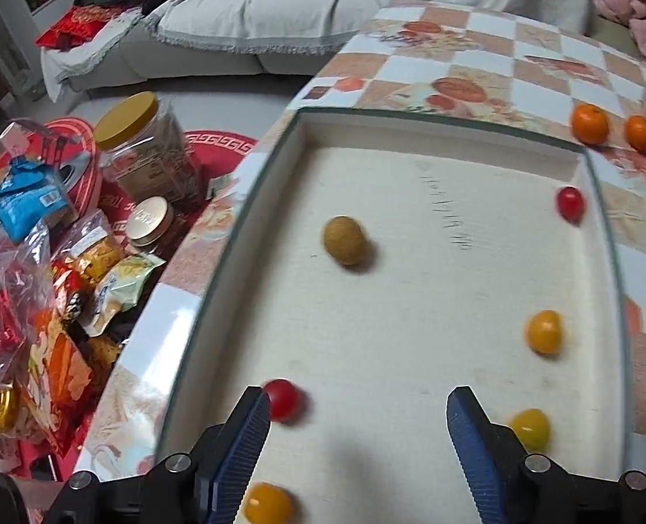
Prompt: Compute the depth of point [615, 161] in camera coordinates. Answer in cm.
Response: Approximately 22.3 centimetres.

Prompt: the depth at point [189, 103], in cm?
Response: 146.0 centimetres or so.

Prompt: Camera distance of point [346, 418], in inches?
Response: That's 6.2 inches.

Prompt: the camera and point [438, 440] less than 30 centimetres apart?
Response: yes

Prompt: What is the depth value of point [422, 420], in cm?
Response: It's about 15.0 centimetres away.

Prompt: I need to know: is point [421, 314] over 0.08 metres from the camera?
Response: yes

